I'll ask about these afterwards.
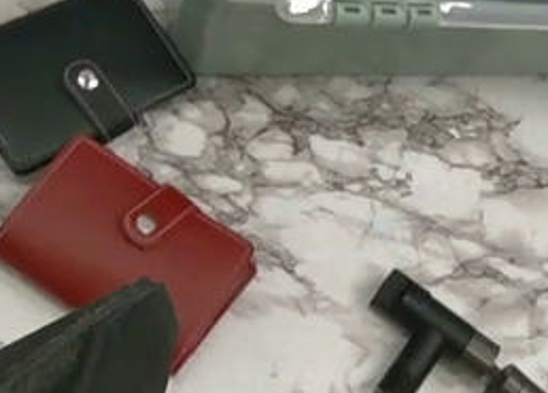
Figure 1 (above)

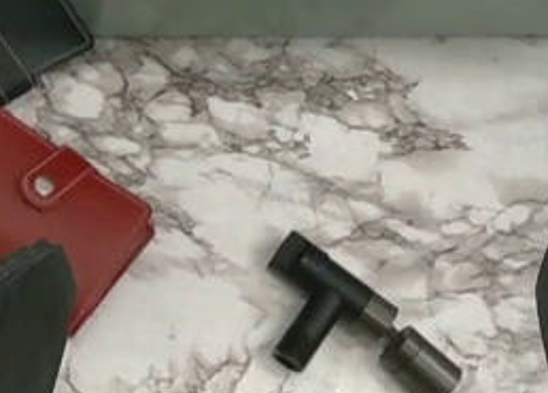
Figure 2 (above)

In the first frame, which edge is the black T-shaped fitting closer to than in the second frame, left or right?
right
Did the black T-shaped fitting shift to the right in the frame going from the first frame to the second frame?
no
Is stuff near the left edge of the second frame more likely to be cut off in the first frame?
no
